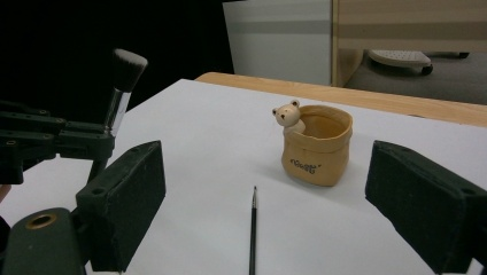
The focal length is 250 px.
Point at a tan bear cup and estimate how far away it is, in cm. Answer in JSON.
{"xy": [315, 154], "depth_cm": 27.6}
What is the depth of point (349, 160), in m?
0.333
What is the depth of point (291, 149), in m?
0.296
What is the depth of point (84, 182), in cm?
40.1
